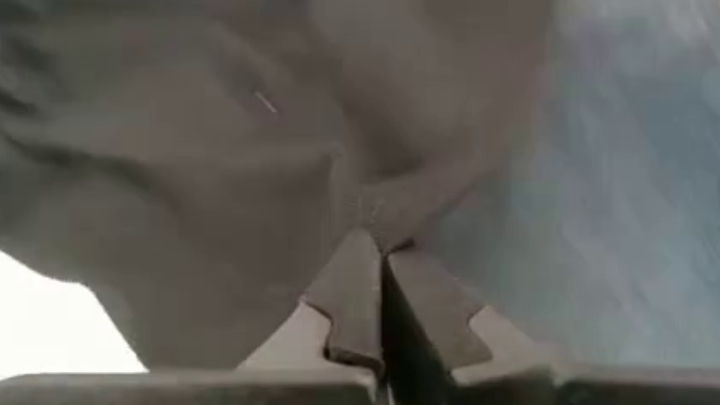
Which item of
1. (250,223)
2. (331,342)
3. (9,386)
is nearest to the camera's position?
(9,386)

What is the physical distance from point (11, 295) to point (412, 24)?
0.946 feet

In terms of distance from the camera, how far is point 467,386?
58 millimetres

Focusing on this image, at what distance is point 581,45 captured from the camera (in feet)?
0.89

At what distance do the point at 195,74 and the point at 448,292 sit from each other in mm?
232

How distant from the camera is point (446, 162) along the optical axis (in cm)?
26.0

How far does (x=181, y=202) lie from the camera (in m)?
0.26

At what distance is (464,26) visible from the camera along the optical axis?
0.28m

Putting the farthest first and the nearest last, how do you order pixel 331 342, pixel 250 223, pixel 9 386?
pixel 250 223
pixel 331 342
pixel 9 386

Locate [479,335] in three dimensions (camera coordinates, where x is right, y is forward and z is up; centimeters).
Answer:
(1.4, 6.8, -1.6)

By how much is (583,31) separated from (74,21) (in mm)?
265

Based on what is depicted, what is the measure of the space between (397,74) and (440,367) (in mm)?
217

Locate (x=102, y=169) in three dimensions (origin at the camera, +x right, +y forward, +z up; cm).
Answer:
(-12.6, 26.2, 1.6)

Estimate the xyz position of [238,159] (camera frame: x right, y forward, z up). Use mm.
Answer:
(-57, 258, 20)

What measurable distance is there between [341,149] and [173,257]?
93 millimetres

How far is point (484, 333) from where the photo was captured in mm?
69

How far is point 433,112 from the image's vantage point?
263 mm

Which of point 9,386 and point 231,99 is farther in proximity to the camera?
point 231,99

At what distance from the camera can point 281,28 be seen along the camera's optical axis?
27.9 centimetres

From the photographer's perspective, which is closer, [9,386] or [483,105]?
[9,386]

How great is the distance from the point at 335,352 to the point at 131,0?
0.29 metres

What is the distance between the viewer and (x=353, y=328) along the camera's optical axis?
0.07 metres
